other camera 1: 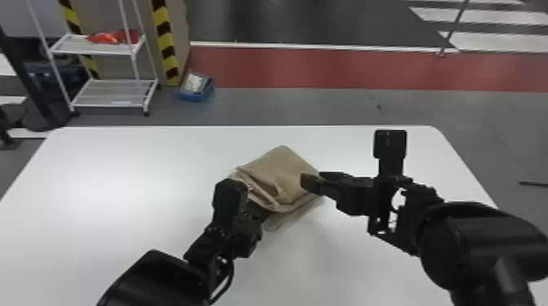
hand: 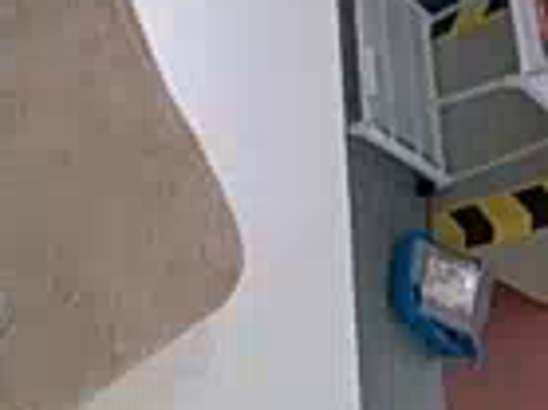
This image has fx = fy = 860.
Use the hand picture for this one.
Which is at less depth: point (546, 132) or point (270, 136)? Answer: Point (270, 136)
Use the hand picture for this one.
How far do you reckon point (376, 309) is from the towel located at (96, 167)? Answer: Around 1.77 m
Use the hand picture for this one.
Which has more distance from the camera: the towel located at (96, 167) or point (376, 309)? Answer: Point (376, 309)
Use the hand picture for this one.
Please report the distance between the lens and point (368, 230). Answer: Around 2.11 m
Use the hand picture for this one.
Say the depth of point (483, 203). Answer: Around 2.22 m
